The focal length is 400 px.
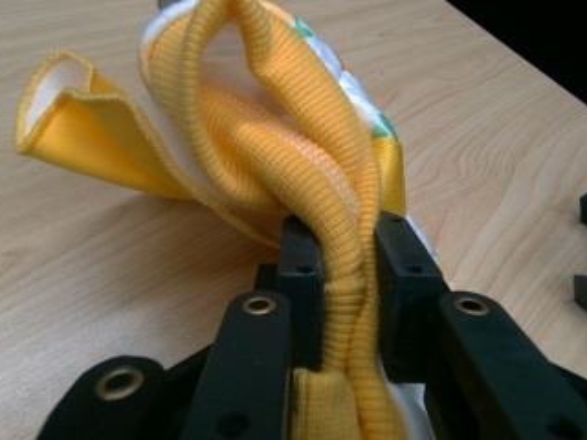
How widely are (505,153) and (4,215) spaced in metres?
0.309

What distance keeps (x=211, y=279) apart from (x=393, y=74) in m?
0.223

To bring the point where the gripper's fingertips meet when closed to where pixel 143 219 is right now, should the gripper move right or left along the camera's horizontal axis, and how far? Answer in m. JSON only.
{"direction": "left", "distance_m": 0.087}

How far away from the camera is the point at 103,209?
19.9 centimetres

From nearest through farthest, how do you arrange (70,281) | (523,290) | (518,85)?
(70,281), (523,290), (518,85)

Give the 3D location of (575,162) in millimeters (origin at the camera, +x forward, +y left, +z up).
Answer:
(297, -215, 44)

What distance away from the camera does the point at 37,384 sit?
0.503 feet

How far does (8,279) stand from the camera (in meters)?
0.173

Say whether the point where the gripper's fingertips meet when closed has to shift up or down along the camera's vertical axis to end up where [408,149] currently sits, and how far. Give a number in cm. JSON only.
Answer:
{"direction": "up", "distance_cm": 5.5}

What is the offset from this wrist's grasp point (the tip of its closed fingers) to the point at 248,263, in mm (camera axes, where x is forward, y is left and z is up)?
(85, 35, -14)

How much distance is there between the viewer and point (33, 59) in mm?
247

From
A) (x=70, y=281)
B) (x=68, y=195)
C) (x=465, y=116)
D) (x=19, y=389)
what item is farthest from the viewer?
(x=465, y=116)

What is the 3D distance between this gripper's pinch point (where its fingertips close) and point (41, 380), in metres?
0.129

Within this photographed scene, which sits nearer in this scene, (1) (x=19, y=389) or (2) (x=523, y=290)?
(1) (x=19, y=389)

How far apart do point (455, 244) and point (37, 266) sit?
21.4 cm

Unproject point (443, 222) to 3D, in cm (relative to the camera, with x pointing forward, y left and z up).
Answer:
(23.7, -9.0, -0.2)

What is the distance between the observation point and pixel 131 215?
20.1 centimetres

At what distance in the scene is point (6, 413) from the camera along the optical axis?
0.481ft

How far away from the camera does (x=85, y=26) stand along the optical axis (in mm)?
273

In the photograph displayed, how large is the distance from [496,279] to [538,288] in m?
0.027

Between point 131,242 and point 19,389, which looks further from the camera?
point 131,242

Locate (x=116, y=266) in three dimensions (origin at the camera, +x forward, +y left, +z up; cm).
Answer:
(18.5, 8.1, -2.2)

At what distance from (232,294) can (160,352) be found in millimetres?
40

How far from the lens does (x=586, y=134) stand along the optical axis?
32.0 centimetres

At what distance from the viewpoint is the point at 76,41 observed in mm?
263

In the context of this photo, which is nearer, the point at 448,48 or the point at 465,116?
the point at 465,116
